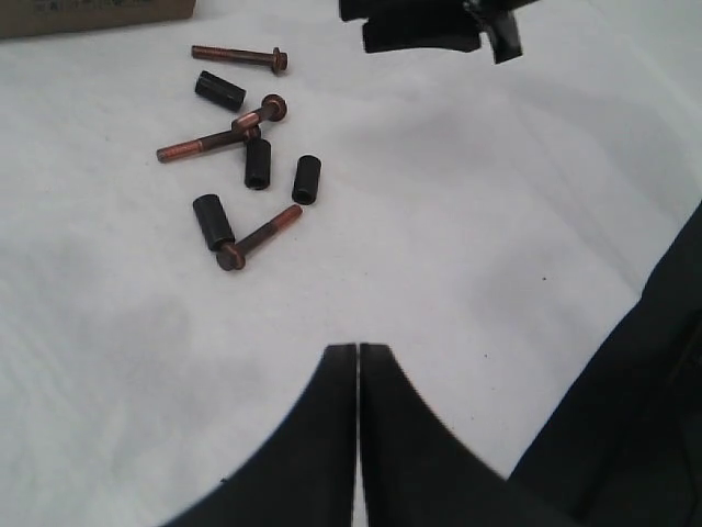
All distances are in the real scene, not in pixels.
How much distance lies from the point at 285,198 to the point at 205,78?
0.359 feet

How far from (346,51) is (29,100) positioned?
272mm

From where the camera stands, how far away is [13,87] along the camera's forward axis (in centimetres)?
36.7

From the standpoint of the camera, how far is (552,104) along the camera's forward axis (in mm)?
604

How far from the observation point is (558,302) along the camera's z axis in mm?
461

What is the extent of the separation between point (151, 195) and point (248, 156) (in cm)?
7.5

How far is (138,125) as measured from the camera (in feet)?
1.28

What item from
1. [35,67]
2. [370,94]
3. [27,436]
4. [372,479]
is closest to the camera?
[372,479]

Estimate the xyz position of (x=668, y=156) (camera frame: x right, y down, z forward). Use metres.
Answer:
(0.372, -0.098, 0.642)

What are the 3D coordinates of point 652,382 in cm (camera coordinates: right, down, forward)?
(24.9, 11.8, 45.4)

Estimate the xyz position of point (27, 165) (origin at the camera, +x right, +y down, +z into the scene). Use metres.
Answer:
(-0.204, -0.047, 0.344)

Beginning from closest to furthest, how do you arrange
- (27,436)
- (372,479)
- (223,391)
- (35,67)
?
(372,479)
(27,436)
(223,391)
(35,67)

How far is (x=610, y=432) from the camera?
1.359 feet

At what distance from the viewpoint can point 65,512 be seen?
0.27m

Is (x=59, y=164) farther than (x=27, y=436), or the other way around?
(x=59, y=164)

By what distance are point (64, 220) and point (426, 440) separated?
32.2 cm

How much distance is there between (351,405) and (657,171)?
636mm

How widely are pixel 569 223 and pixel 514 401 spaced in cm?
19.9

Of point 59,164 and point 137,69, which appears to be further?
point 137,69

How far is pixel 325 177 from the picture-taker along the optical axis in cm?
43.2

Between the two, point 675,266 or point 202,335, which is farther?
point 675,266

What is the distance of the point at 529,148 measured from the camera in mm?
550

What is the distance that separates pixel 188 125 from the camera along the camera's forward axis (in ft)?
1.33
